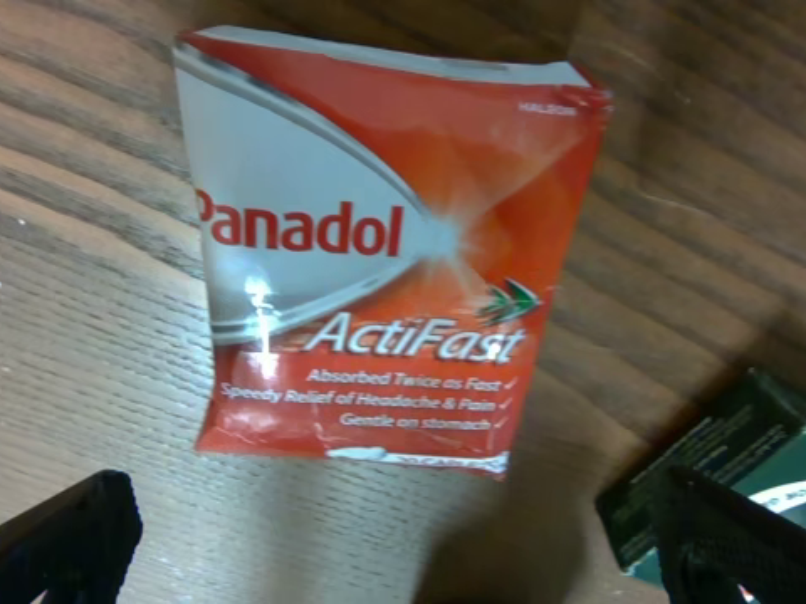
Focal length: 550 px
Which way should I jog the tool to line it up with the green Zam-Buk box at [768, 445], left or right? Answer in a sentence.
Relative to the gripper, the green Zam-Buk box is on the right.
What distance along the pointing axis separates the jaws from the green Zam-Buk box? Answer in a sentence.
The green Zam-Buk box lies ahead of the gripper tips, along the gripper axis, by 4 cm.
